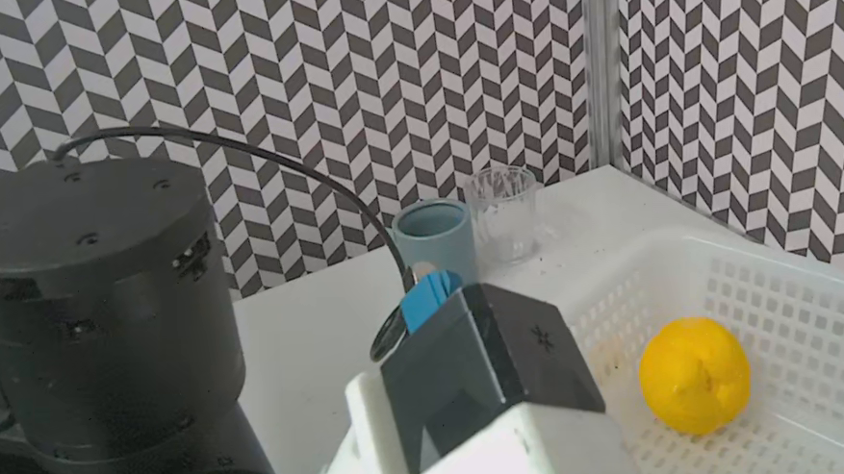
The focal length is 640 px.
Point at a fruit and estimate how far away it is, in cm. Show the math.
Position in the image: (695, 378)
Edges: (655, 415), (734, 336)
Span in pixels = sqrt((734 - 655)^2 + (415 - 336)^2) = 112 px
True span: about 7.2 cm
Depth = focal length * true span / span in pixels = 640 * 7.2 / 112 = 41.1 cm
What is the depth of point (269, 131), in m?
0.666
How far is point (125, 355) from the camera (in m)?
0.153
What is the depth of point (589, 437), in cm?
12.0
